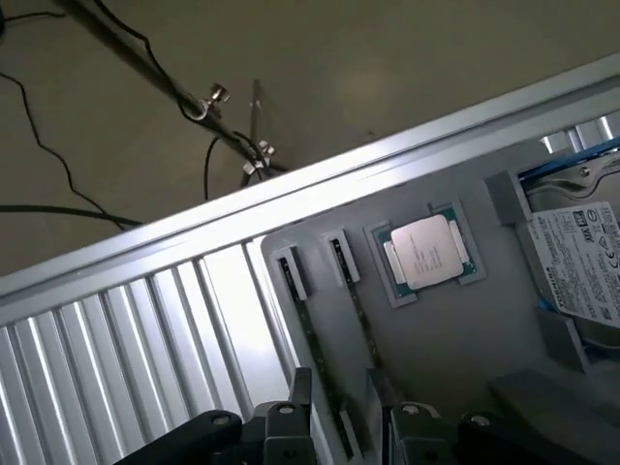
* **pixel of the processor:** [427, 254]
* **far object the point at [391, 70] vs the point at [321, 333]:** The point at [391, 70].
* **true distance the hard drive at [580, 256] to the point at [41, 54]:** 158.6 cm.
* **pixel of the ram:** [310, 340]
